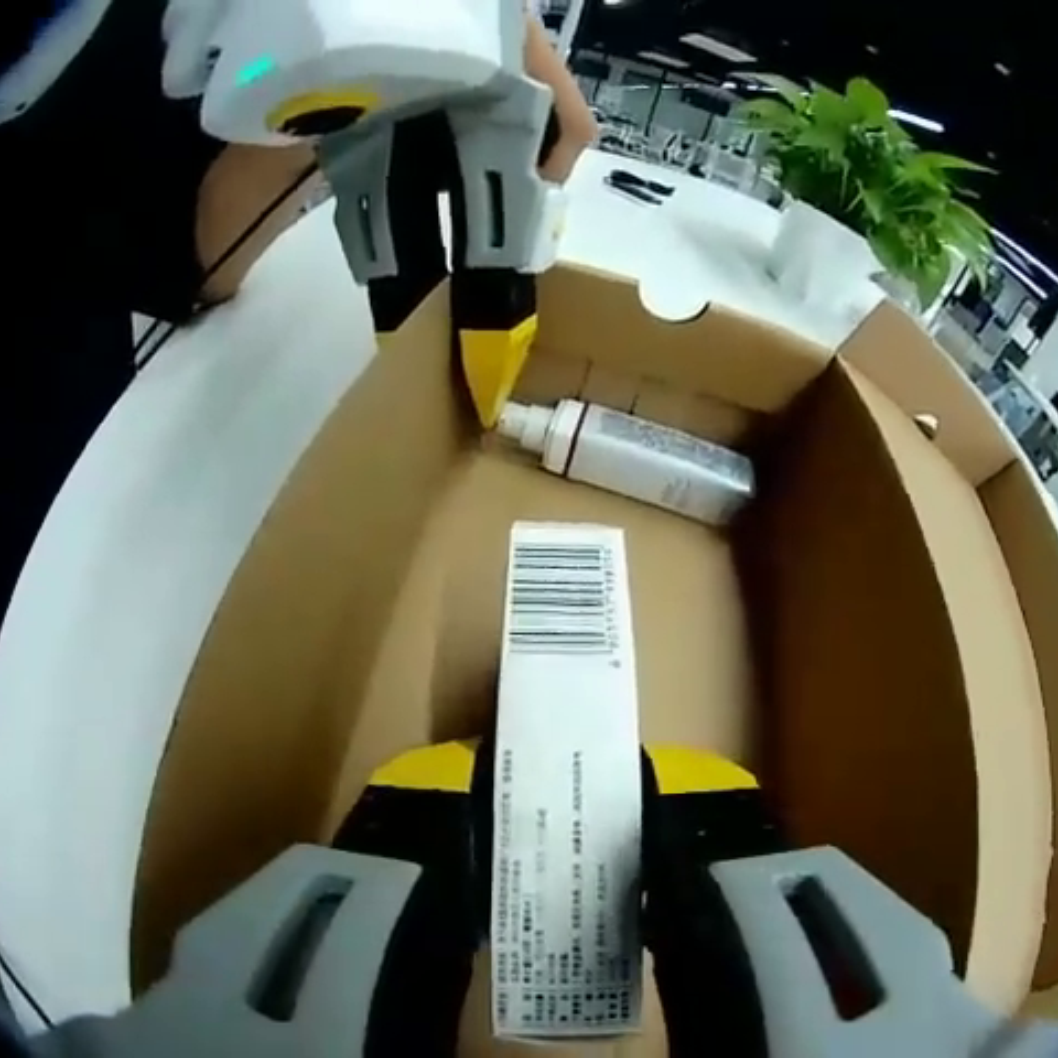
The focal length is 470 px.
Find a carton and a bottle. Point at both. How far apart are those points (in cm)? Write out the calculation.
Carton: at (878, 644), depth ≈ 11.1 cm
Bottle: at (609, 450), depth ≈ 18.8 cm
Gap in the image plane ≈ 10.1 cm
Depth gap = 18.8 - 11.1 = 7.7 cm
Straight-line distance = sqrt(gap in the image plane^2 + depth gap^2) = sqrt(10.1^2 + 7.7^2) = 12.7 cm
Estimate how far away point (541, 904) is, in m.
0.065
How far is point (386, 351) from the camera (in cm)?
10.6
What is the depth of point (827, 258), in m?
0.420
